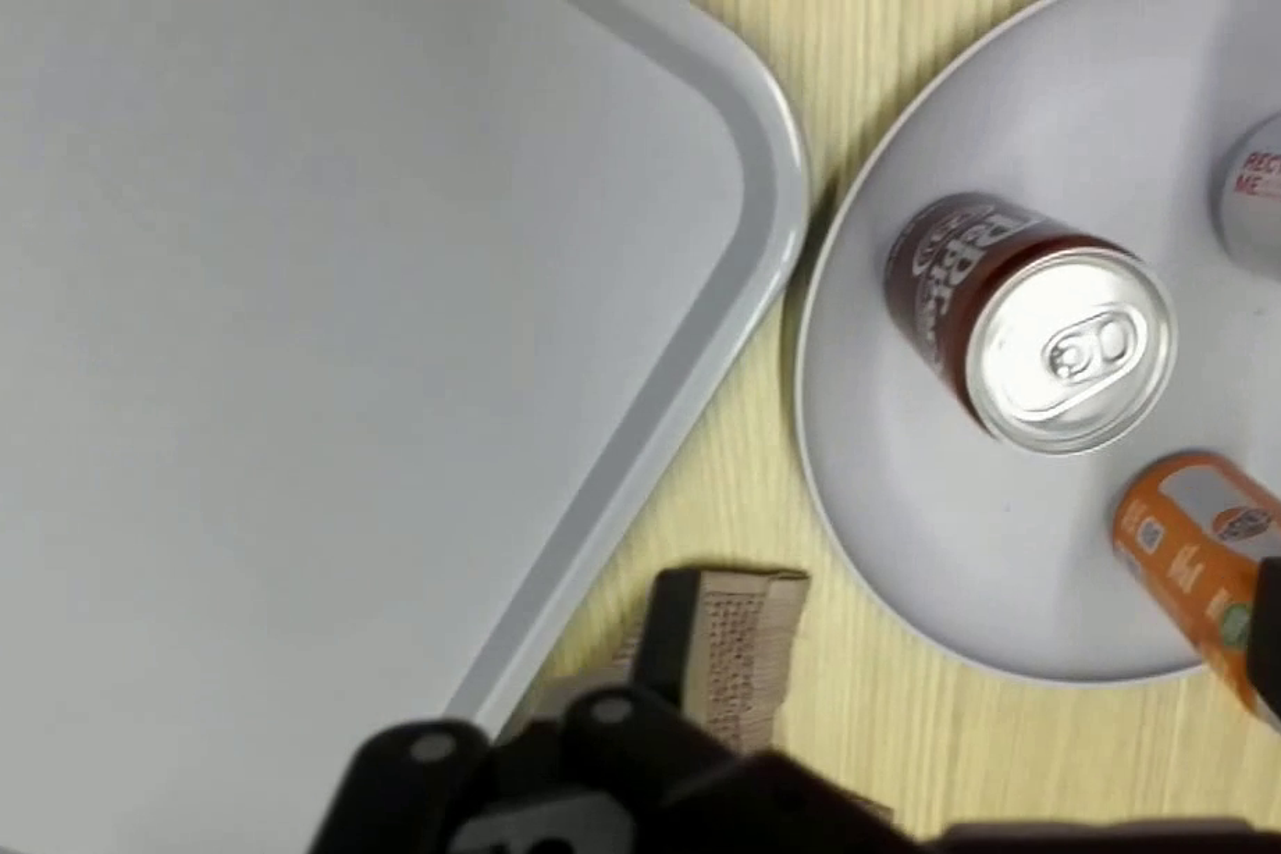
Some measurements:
### Not the length, the width: how wide is the can lid near x=1073, y=338?
[A] 36 millimeters
[B] 24 millimeters
[C] 54 millimeters
[C]

### Calculate the distance from the round plate near x=1091, y=109 to the can lid near x=1073, y=338.
[A] 765 millimeters
[B] 415 millimeters
[C] 122 millimeters
[D] 225 millimeters
[C]

### Can you tell me which is farther away, the can lid near x=1073, y=338 or the round plate near x=1091, y=109?
[A] the can lid
[B] the round plate
[B]

### Find the distance between the grey tray near x=342, y=255 and the camera.
[A] 1001 millimeters
[B] 568 millimeters
[C] 1766 millimeters
[D] 322 millimeters
[D]

